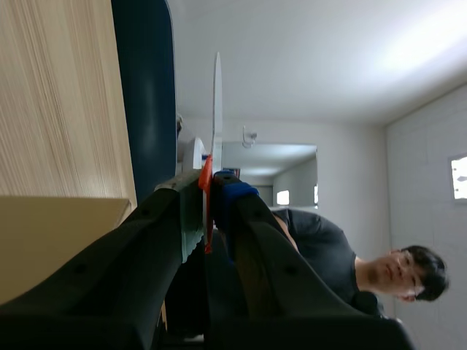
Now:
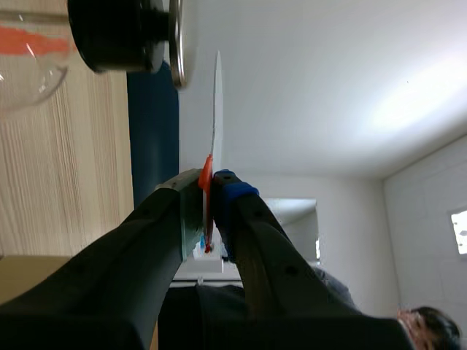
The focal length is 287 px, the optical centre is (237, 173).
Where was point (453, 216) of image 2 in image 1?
[453, 162]
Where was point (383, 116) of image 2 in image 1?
[392, 56]
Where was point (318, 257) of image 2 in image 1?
[316, 201]
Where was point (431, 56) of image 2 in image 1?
out of view
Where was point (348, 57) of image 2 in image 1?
out of view
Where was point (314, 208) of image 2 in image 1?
[314, 154]
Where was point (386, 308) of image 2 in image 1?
[378, 248]
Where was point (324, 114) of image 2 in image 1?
[329, 53]
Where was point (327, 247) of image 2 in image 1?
[326, 192]
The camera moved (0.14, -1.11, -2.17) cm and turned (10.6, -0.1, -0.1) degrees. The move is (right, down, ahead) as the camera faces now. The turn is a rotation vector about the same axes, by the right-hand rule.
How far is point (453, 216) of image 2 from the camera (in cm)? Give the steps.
Same point in image 1: (453, 162)
Lens distortion: small
With the camera's turn undone = (453, 162) rotated by (-10.6, 0.1, 0.1) degrees = (456, 216)
Disparity in x = 456 - 453 = 3 px, too small to triangulate
Depth: about 189.0 cm
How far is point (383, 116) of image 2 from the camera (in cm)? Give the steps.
Same point in image 1: (392, 56)
Lens distortion: small
With the camera's turn undone = (392, 56) rotated by (-10.6, 0.1, 0.1) degrees = (384, 114)
Disparity in y = 114 - 116 = -2 px, too small to triangulate
Depth: about 167.0 cm
